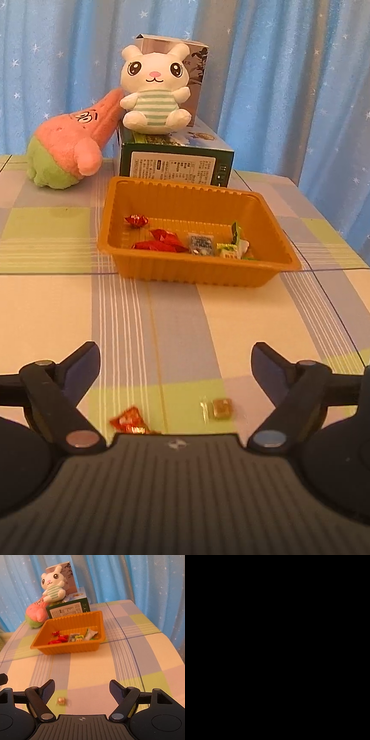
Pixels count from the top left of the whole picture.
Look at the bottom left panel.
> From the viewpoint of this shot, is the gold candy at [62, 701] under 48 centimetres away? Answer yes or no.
yes
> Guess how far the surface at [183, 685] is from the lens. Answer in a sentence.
From the look of it, the surface at [183, 685] is 26.2 centimetres from the camera.
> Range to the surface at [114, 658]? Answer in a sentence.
The camera depth at the surface at [114, 658] is 38.9 centimetres.
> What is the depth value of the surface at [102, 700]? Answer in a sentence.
From the viewpoint of this photo, the surface at [102, 700] is 29.1 centimetres away.
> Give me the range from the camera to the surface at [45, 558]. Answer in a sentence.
The surface at [45, 558] has a depth from the camera of 62.7 centimetres.
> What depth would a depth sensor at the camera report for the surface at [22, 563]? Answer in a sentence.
Looking through the camera, the surface at [22, 563] is about 63.3 centimetres away.
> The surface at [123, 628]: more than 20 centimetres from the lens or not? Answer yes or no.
yes
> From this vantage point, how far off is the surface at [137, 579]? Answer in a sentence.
The surface at [137, 579] sits 66.2 centimetres from the camera.
